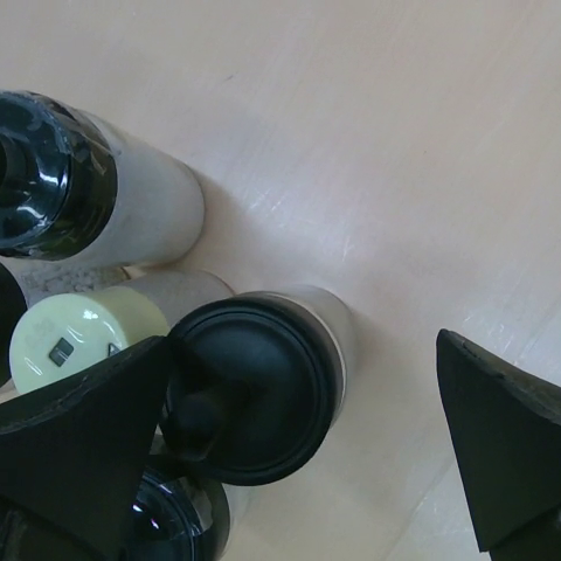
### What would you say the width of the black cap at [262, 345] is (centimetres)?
roughly 5.3 cm

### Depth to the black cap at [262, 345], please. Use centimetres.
roughly 14.3 cm

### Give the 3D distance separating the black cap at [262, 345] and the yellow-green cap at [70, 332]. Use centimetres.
roughly 6.9 cm

